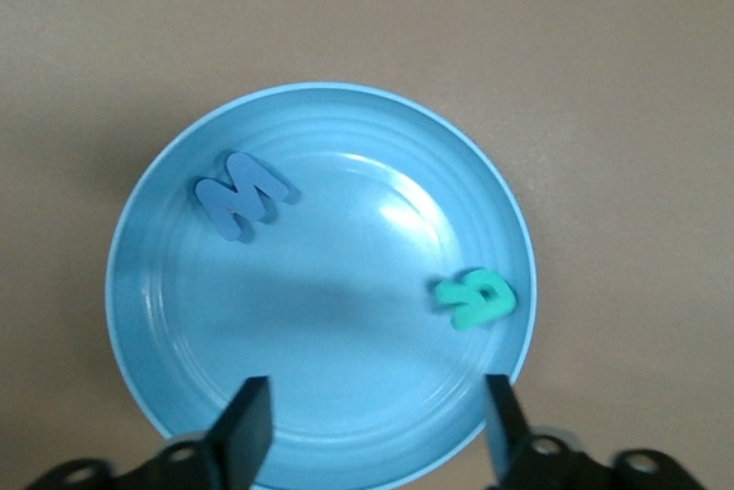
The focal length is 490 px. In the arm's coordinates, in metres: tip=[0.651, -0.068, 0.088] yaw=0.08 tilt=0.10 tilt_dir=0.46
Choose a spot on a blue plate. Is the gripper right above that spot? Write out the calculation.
Blue plate: pixel (319, 303)
Going straight down, the gripper lands at: (372, 316)
Gap right in the picture ≈ -0.026 m
Gap up in the picture ≈ 0.008 m
Picture right, in the arm's axes = (cos(yaw), sin(yaw)) = (cos(0.08), sin(0.08)) = (0.997, 0.080)
Picture up, in the arm's axes = (-sin(yaw), cos(yaw)) = (-0.080, 0.997)
Move = gap right * picture right + gap up * picture up = -0.026 * (0.997, 0.080) + 0.008 * (-0.080, 0.997) = (-0.027, 0.006) m
New position = tip + move = (0.651, -0.068) + (-0.027, 0.006) = (0.624, -0.062) m
Distance to move = sqrt((-0.027)^2 + 0.006^2) = 0.028 m
Lined up (within 0.02 m)? 0.028 >= 0.02, so no
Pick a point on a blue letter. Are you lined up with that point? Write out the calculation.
Blue letter: pixel (222, 203)
Going straight down, the gripper lands at: (372, 316)
Gap right in the picture ≈ -0.069 m
Gap up in the picture ≈ 0.060 m
Picture right, in the arm's axes = (cos(yaw), sin(yaw)) = (cos(0.08), sin(0.08)) = (0.997, 0.080)
Picture up, in the arm's axes = (-sin(yaw), cos(yaw)) = (-0.080, 0.997)
Move = gap right * picture right + gap up * picture up = -0.069 * (0.997, 0.080) + 0.060 * (-0.080, 0.997) = (-0.074, 0.054) m
New position = tip + move = (0.651, -0.068) + (-0.074, 0.054) = (0.577, -0.014) m
Distance to move = sqrt((-0.074)^2 + 0.054^2) = 0.092 m
Lined up (within 0.02 m)? 0.092 >= 0.02, so no
